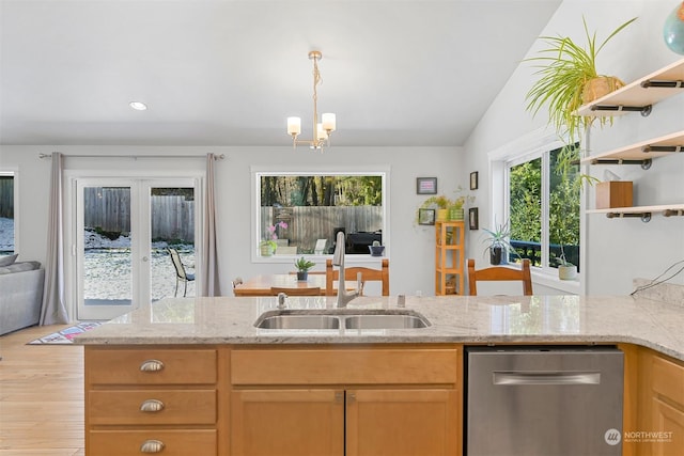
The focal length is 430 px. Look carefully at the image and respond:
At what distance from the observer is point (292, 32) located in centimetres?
345

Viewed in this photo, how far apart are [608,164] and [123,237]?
17.5ft

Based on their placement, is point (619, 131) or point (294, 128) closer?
point (619, 131)

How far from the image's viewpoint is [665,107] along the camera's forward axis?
2.07 m

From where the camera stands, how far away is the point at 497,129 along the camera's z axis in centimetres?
422

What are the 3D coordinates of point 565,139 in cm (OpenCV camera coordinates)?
(163, -65, 310)

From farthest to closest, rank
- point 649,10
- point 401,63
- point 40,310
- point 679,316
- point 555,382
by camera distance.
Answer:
1. point 40,310
2. point 401,63
3. point 649,10
4. point 679,316
5. point 555,382

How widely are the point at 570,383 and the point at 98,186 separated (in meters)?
5.69

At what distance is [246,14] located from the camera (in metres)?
3.28

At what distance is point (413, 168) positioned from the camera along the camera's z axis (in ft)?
17.8

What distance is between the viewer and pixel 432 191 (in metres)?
5.40

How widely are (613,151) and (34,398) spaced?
402 centimetres

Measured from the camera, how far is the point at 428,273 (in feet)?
17.9

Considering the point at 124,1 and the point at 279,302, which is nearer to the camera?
the point at 279,302

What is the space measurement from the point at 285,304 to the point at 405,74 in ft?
9.07

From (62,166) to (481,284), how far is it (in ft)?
17.1

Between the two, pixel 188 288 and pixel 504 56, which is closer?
pixel 504 56

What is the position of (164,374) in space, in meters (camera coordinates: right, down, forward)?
(-0.62, 0.51, 1.49)

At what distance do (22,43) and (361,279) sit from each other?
11.7ft

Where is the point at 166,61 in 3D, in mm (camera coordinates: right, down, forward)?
(-1550, -1470, 3758)

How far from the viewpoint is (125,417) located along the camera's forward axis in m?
1.49

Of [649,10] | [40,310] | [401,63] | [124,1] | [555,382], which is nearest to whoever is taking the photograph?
[555,382]

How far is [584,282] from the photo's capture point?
2768 mm
